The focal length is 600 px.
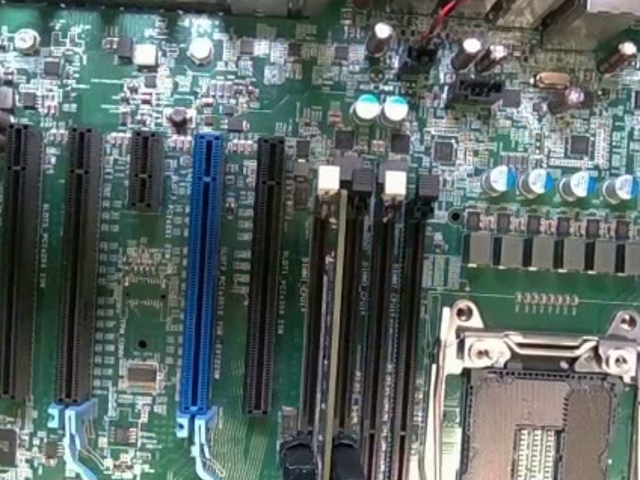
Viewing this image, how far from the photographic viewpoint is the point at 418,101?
0.206 metres

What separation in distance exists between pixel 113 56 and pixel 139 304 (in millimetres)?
83

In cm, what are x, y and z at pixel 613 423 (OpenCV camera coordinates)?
(9.9, 6.2, 20.3)

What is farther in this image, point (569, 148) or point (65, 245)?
point (569, 148)

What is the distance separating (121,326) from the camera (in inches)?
7.59

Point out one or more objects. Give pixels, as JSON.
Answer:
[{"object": "edge-on ram", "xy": [328, 376]}]

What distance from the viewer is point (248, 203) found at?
0.653 ft

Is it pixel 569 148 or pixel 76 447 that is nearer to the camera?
pixel 76 447

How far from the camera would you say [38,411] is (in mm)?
189

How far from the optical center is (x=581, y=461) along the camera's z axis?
0.660ft

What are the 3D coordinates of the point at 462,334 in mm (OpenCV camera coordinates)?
(47, 32, 199)

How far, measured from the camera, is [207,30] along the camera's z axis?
20.1cm

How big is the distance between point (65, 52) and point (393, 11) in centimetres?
11.0

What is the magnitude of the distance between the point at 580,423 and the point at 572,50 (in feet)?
0.411

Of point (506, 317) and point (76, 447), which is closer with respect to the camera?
point (76, 447)

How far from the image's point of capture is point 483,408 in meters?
0.199

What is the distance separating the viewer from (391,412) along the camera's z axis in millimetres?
196
